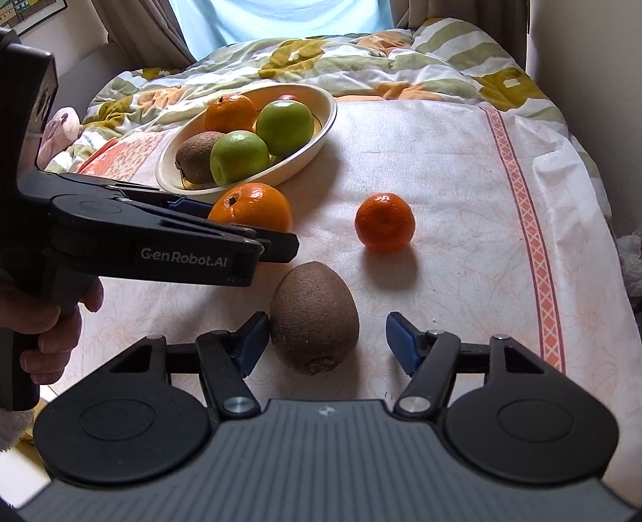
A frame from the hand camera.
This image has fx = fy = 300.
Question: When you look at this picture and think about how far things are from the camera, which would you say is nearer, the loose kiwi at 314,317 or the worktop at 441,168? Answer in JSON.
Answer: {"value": "loose kiwi"}

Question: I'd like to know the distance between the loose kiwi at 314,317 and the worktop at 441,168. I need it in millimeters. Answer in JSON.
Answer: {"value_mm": 184}

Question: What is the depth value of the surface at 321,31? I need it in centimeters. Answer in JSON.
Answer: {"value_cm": 123.8}

